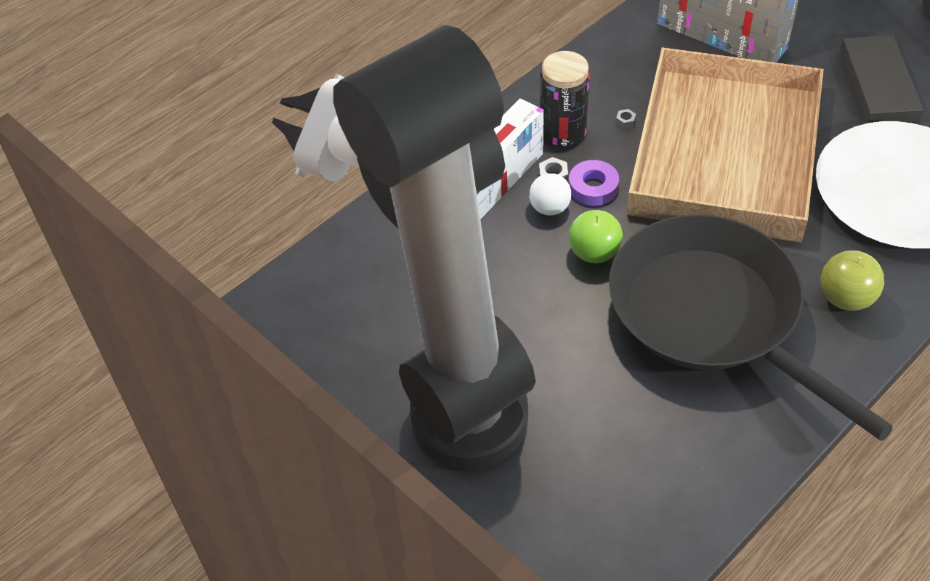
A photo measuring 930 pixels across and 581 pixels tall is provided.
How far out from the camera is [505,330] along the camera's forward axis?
135.6cm

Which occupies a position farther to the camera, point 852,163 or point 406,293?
point 852,163

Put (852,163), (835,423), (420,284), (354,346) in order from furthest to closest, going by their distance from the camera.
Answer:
(852,163) > (354,346) > (835,423) > (420,284)

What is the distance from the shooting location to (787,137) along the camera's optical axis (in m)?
1.722

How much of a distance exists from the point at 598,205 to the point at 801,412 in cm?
40.4

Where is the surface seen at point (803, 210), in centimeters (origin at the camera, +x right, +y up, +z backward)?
(45.3, 10.7, -161.8)

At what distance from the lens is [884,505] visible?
7.057 ft

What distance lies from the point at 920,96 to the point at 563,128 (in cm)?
53.6

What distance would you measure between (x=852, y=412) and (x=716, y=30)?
2.307ft

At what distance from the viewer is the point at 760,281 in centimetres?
156.3

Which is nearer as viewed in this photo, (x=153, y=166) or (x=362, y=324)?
(x=362, y=324)

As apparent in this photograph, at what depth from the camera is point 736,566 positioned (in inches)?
82.27

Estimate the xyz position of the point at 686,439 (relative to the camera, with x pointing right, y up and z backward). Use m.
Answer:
(0.262, -0.176, -1.427)

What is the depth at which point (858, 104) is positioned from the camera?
1.761 meters

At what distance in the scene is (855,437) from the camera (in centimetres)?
223.8

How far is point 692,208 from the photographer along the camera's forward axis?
63.26 inches

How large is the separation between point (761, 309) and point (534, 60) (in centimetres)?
150.7
